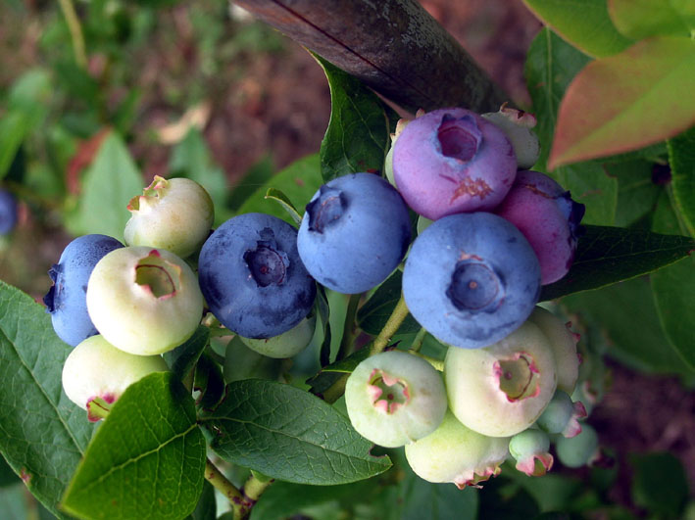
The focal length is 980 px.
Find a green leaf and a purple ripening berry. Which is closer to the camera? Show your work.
Green leaf: at (289, 436), depth ≈ 13.5 cm
Purple ripening berry: at (453, 164), depth ≈ 11.4 cm
Comparison: 11.4 < 13.5
Closer: purple ripening berry
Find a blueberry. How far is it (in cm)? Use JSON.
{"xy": [471, 279], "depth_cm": 11.0}
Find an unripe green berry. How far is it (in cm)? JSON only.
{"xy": [501, 382], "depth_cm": 11.7}
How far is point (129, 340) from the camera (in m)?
0.119
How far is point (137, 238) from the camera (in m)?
0.133
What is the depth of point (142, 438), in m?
0.123
